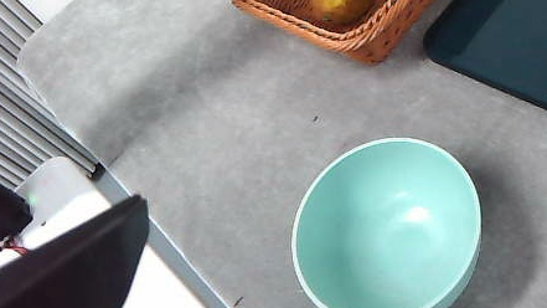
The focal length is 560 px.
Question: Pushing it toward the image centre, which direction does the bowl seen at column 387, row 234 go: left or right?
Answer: Left

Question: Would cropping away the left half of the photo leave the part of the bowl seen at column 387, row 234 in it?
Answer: Yes

